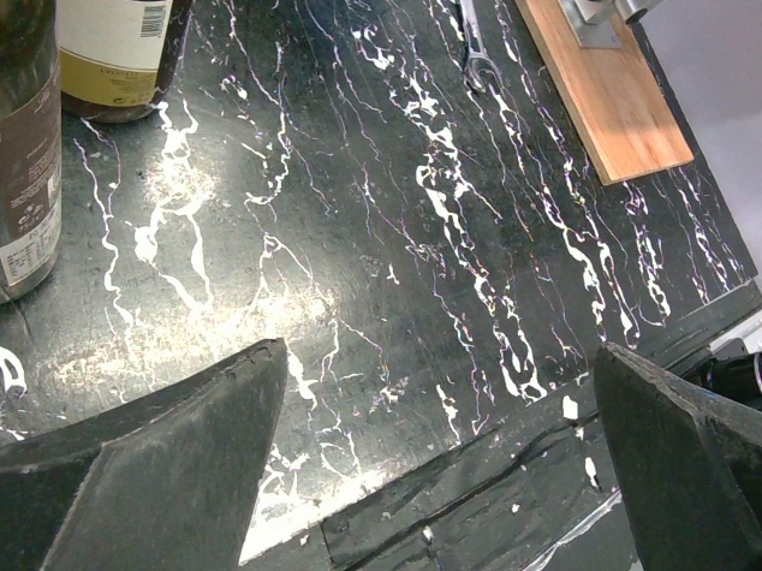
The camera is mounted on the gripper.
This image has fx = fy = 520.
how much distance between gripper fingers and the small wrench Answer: Approximately 43.4 cm.
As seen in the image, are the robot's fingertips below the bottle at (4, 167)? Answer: Yes.
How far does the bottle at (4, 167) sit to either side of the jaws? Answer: 13.0 cm left.
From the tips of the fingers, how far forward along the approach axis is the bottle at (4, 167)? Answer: Approximately 4.3 cm.
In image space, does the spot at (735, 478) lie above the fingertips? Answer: No.
